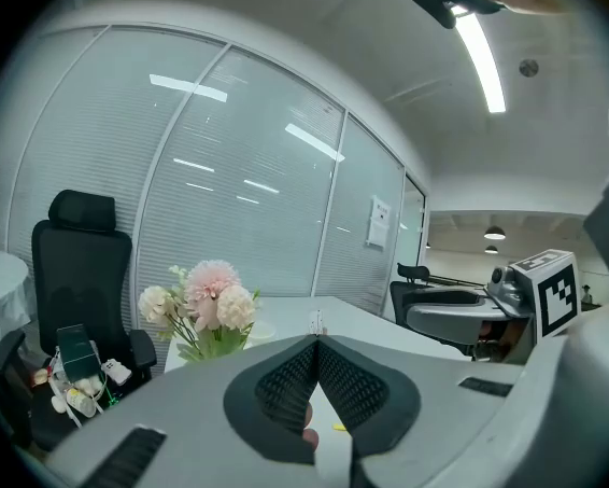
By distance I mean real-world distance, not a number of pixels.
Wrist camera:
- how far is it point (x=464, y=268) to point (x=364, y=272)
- Approx. 3.893 m.
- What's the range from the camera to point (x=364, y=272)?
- Approx. 1.503 m.
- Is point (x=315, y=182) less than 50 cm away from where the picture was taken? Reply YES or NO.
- NO.
